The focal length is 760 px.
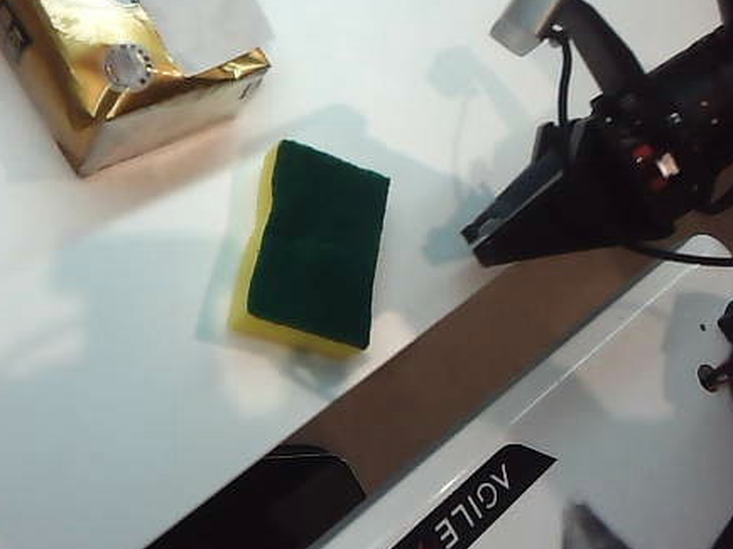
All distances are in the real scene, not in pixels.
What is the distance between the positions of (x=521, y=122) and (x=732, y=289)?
0.718 feet

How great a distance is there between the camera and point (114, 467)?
353 mm

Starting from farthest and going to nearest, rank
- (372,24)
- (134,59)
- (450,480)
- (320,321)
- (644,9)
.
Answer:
1. (644,9)
2. (372,24)
3. (450,480)
4. (320,321)
5. (134,59)

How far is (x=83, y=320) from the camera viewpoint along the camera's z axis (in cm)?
36.3

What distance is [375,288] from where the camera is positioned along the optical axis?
1.465 feet

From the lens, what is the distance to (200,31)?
0.37 metres

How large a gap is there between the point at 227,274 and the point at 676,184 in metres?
0.22

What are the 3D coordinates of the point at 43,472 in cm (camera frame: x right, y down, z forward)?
(-14.1, 8.6, 33.8)

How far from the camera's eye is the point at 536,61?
0.57 meters

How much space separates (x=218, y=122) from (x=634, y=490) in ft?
1.12

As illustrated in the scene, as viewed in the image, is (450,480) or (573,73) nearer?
(450,480)

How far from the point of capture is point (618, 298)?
557 millimetres

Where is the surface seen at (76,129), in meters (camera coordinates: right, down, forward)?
(-0.134, -0.067, 0.347)

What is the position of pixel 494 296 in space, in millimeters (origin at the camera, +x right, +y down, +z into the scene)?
(88, 15, 532)

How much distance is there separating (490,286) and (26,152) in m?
0.30

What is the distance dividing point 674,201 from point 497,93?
0.23m

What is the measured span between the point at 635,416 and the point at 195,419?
0.977 ft

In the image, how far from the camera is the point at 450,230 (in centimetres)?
48.5

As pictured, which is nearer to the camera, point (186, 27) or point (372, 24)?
point (186, 27)

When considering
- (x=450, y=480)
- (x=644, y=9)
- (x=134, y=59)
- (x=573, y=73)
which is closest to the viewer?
(x=134, y=59)

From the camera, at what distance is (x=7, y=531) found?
1.070 ft

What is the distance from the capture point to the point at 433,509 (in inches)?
16.89

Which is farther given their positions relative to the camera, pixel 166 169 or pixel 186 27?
pixel 166 169
